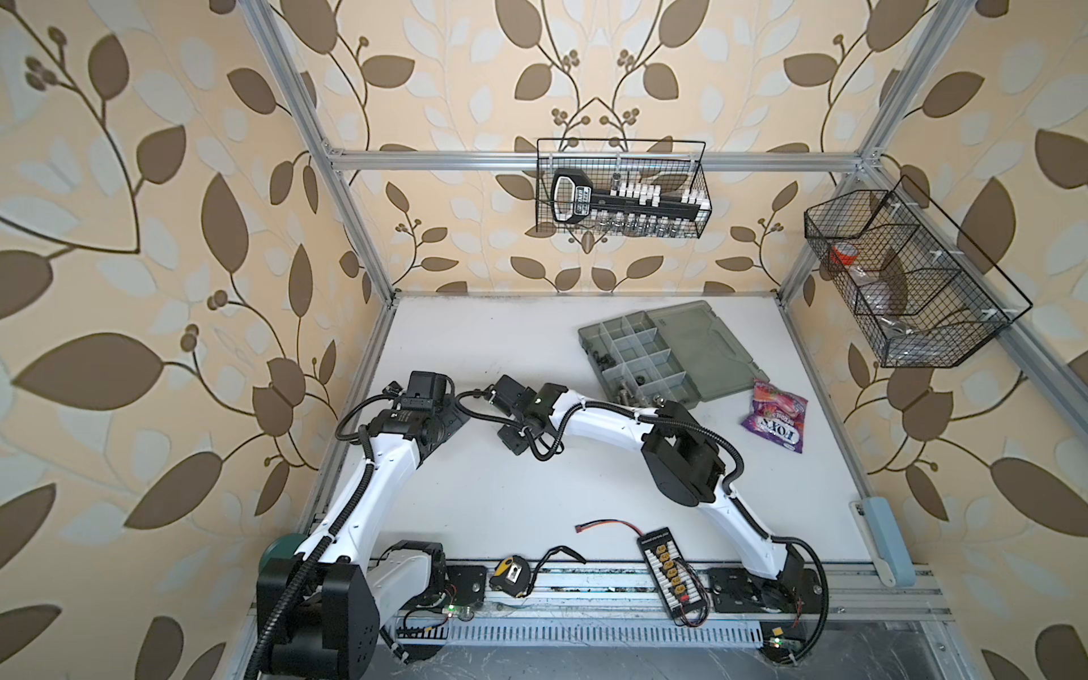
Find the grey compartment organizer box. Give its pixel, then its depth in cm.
(686, 349), 109.8 cm
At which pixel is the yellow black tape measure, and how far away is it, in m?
(511, 569), 0.749 m
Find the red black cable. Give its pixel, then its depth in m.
(583, 525), 0.826 m
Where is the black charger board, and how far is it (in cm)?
(659, 547), 78.0 cm
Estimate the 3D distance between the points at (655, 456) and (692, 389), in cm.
49.0
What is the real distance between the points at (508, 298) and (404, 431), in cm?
70.8
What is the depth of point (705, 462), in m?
0.590
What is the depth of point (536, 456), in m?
0.654
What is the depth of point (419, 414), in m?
0.597
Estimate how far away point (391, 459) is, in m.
0.529
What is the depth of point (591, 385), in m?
1.048
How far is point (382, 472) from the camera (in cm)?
51.2
